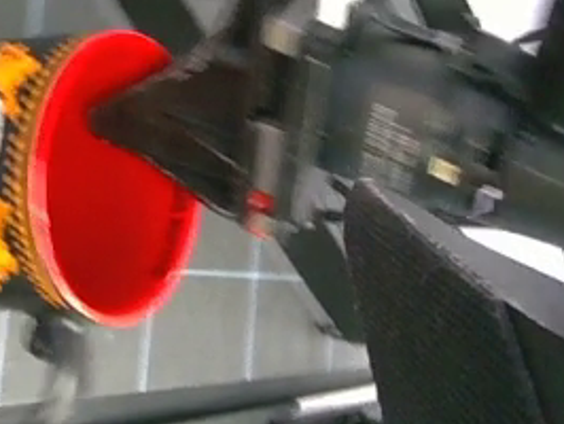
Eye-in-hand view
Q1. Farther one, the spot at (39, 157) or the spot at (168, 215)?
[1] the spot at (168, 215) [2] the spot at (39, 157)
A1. 1

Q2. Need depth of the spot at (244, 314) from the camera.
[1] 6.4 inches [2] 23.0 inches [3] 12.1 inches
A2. 2

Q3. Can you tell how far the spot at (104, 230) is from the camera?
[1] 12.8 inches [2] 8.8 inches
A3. 1

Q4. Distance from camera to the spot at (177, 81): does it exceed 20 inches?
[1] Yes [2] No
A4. 2

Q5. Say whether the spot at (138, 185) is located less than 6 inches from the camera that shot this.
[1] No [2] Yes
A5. 1

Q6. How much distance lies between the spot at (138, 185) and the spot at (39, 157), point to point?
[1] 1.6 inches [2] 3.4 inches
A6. 2

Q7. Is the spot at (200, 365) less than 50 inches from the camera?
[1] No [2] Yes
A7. 2

